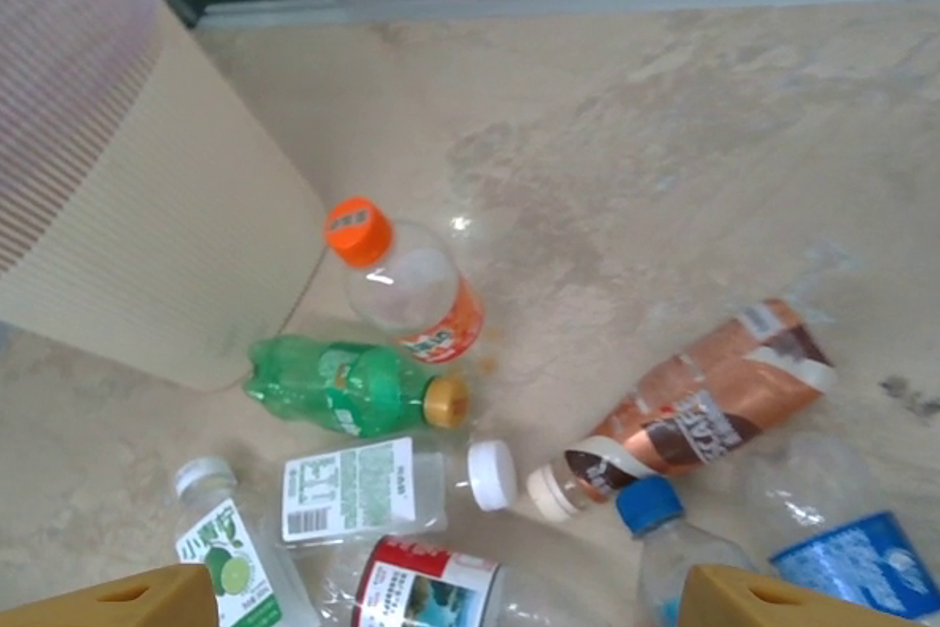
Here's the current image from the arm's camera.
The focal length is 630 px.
Q: If the orange cap at 360,233 got shoved toward the brown Nescafe bottle at 757,371, would it move to the right from the camera's view?
A: yes
Q: If a curtain were drawn across the photo starting from the right edge, would the brown Nescafe bottle at 757,371 be hidden before the centre is?
A: yes
Q: If grasping right here misses the orange cap at 360,233, was the gripper too far to the left or right in the camera view?
A: right
Q: Which way should the gripper move sideways to back away from the green bottle at 356,388, left or right, from the camera's view?
A: right
